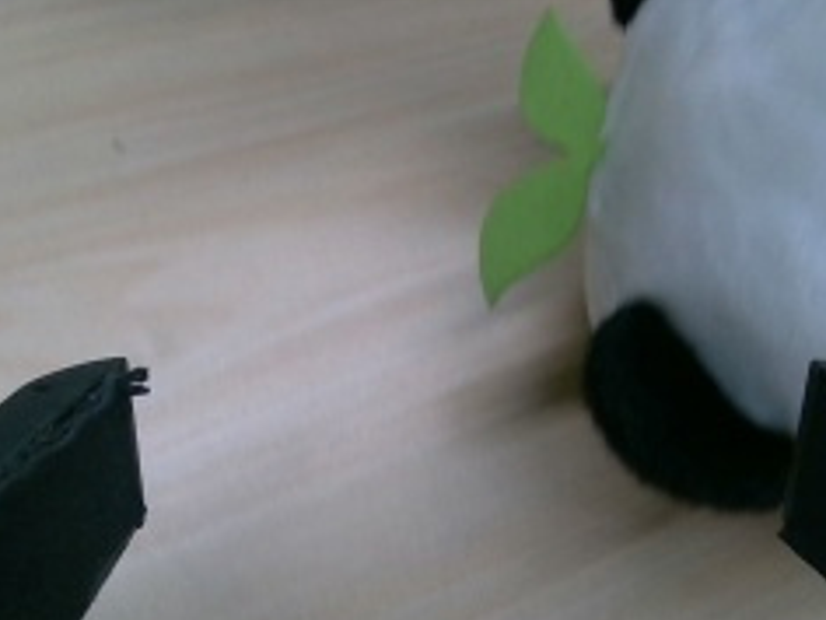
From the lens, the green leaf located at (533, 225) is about 16.0 centimeters away.
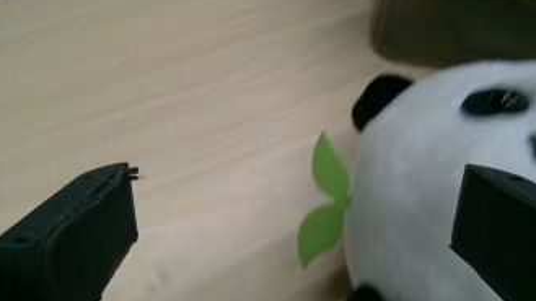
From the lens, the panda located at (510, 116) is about 11.6 centimeters away.
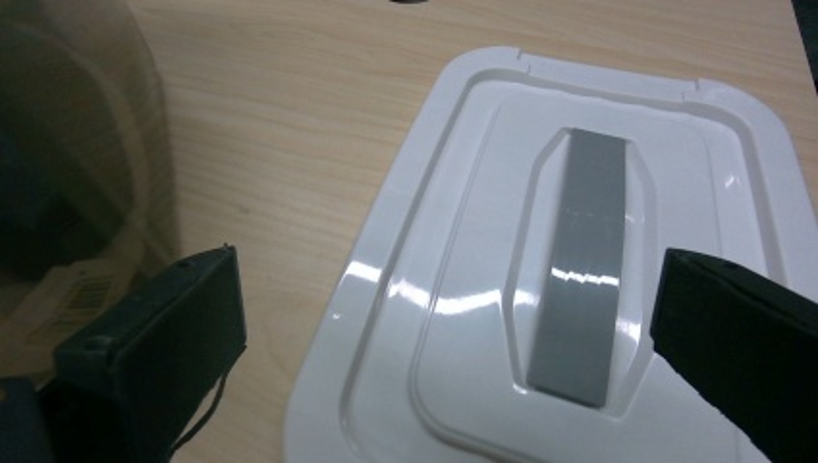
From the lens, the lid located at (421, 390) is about 13.5 centimeters away.
